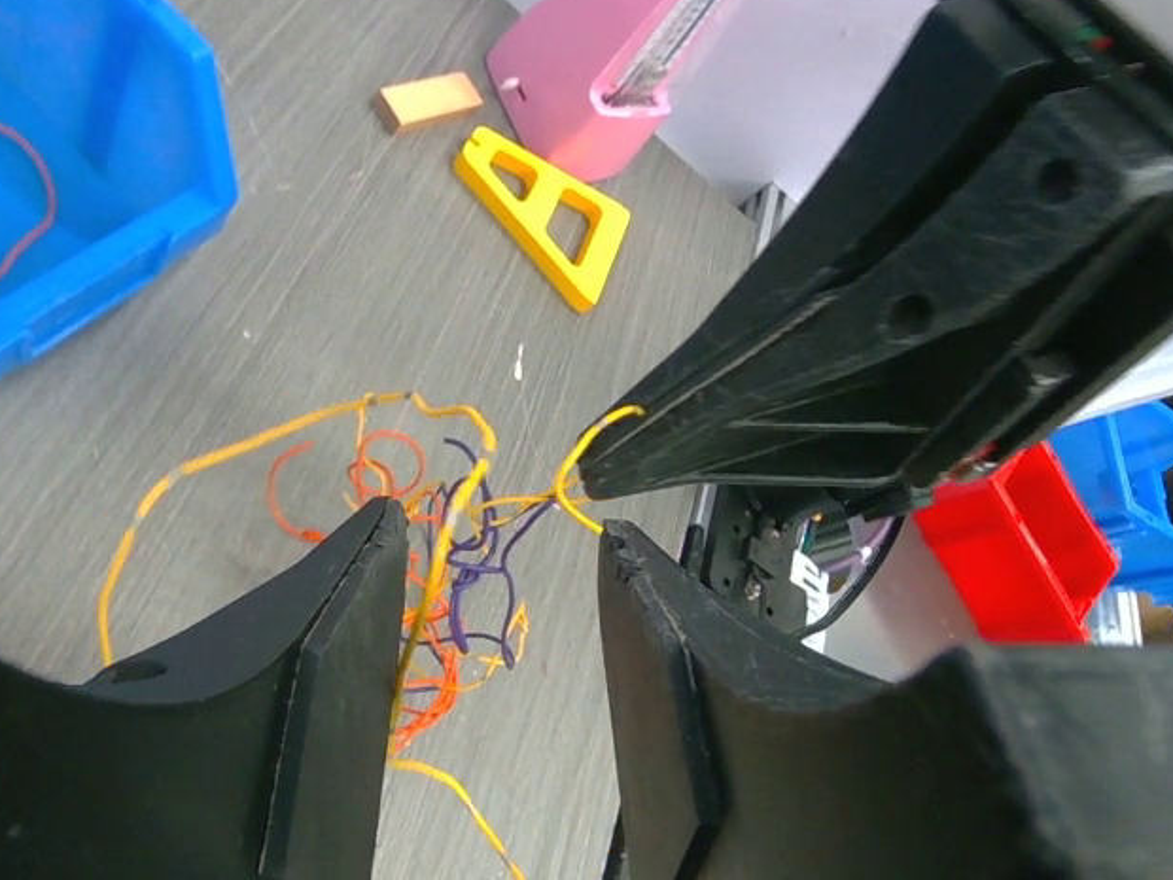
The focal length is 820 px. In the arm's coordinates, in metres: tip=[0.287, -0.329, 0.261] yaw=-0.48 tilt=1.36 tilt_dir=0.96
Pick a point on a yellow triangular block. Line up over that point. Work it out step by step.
Yellow triangular block: pixel (490, 152)
Where the gripper would land: (200, 695)
Gap right in the image: about 0.123 m
Gap up in the image: about 0.345 m
Image right, in the arm's axes = (cos(yaw), sin(yaw)) = (cos(-0.48), sin(-0.48)) = (0.887, -0.462)
Image up, in the arm's axes = (-sin(yaw), cos(yaw)) = (0.462, 0.887)
Move = gap right * image right + gap up * image up = 0.123 * (0.887, -0.462) + 0.345 * (0.462, 0.887) = (0.268, 0.249) m
Goal = tip + move = (0.287, -0.329) + (0.268, 0.249) = (0.555, -0.080) m
Distance to move = sqrt(0.268^2 + 0.249^2) = 0.366 m
Lined up before moving (within 0.02 m)? 0.366 >= 0.02, so no
